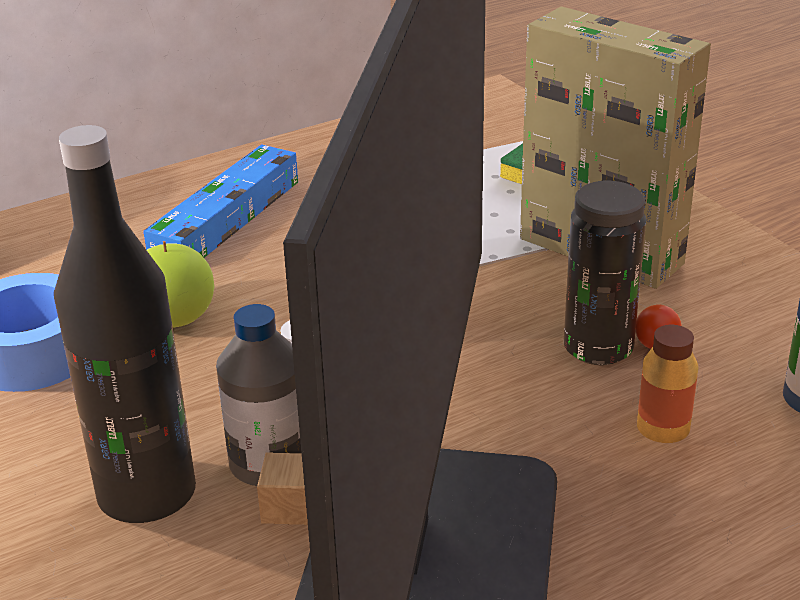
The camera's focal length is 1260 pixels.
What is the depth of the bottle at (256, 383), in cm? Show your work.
True size ≈ 12.0 cm
Opposite edges: (249, 305), (263, 460)
Size in the image = sqrt((263 - 249)^2 + (460 - 305)^2) = 156 px
Depth = focal length * true size / size in the image = 1260 * 12.0 / 156 = 96.9 cm
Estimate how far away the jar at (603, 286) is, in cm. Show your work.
True size ≈ 15.9 cm
Opposite edges: (599, 364), (610, 181)
Size in the image = sqrt((610 - 599)^2 + (364 - 181)^2) = 183 px
Depth = focal length * true size / size in the image = 1260 * 15.9 / 183 = 109.5 cm
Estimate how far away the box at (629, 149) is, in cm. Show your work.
True size ≈ 16.3 cm
Opposite edges: (523, 137), (696, 158)
Size in the image = sqrt((696 - 523)^2 + (158 - 137)^2) = 174 px
Depth = focal length * true size / size in the image = 1260 * 16.3 / 174 = 118.0 cm
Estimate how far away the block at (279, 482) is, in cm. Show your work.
True size ≈ 5.1 cm
Opposite edges: (277, 453), (283, 523)
Size in the image = sqrt((283 - 277)^2 + (523 - 453)^2) = 70 px
Depth = focal length * true size / size in the image = 1260 * 5.1 / 70 = 91.8 cm
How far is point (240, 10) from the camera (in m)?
1.711
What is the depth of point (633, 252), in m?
1.029
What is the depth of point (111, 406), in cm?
88.2
